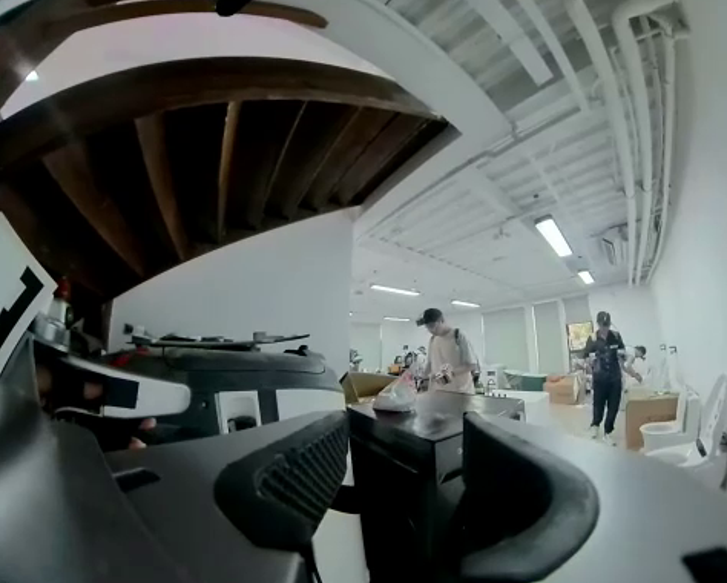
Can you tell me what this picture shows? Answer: A wide, curved view past two black gripper jaws shows a bright white room with a dark slatted structure overhead, a dark table, cardboard boxes and a few people in the background.
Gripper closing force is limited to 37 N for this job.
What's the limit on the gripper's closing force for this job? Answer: The closing force is limited to 37 N.
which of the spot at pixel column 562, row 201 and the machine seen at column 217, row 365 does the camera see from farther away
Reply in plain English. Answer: Probably the spot at pixel column 562, row 201.
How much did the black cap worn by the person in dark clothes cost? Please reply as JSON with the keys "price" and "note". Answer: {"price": null, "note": "The photo can't show what the cap cost."}
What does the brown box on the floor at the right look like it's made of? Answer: It looks like it's made of cardboard.
